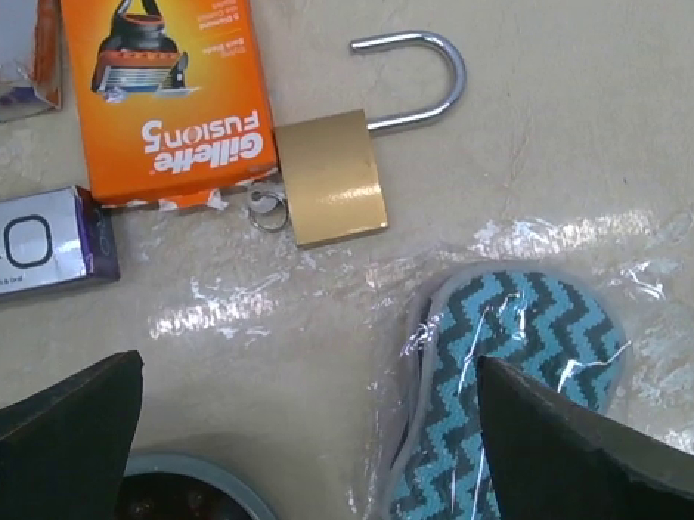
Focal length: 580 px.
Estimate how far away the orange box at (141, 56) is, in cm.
31.2
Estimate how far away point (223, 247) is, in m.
0.32
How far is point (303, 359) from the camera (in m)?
0.31
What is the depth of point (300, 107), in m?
0.33
